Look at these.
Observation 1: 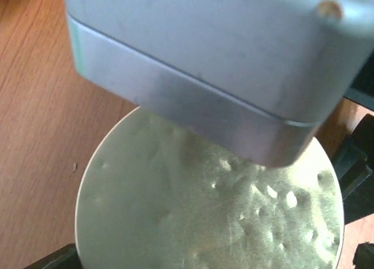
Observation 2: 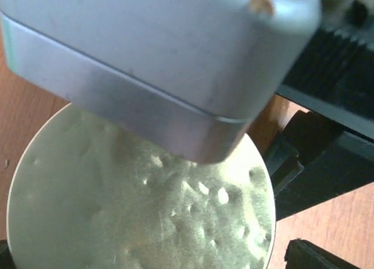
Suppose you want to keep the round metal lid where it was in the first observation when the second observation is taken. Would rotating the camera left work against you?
No
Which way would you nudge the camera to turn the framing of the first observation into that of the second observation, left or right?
Right
